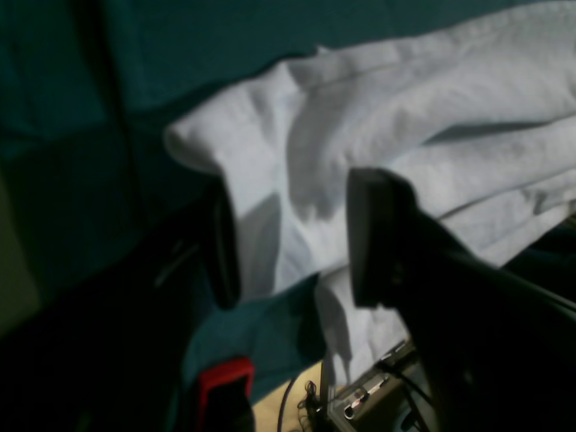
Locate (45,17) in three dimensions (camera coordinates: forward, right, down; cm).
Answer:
(8.8, -6.3, -5.2)

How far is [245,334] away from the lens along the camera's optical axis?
17.2 centimetres

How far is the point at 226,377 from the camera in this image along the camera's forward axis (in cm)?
16.3

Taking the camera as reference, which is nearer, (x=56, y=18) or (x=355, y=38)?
(x=56, y=18)

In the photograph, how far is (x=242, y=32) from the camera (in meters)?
0.12

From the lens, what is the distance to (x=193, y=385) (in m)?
0.16

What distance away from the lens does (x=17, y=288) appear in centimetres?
11.1

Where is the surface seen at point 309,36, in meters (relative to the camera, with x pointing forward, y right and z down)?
(0.128, 0.009, -0.070)

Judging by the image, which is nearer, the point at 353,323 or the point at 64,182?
the point at 64,182

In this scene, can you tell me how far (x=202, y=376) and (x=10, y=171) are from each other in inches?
4.62

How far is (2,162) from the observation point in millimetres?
96

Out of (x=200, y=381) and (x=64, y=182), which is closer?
(x=64, y=182)

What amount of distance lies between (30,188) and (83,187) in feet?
0.04

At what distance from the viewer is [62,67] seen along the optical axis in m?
0.09

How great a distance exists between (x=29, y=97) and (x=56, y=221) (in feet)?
0.12

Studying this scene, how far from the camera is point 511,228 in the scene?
0.27 m

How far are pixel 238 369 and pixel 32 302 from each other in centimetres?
9.4

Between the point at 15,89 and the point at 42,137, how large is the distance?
0.01 metres

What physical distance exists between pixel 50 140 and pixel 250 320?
0.12 metres

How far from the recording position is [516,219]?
0.27 metres

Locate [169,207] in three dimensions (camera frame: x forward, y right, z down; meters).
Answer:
(0.125, -0.044, -0.003)
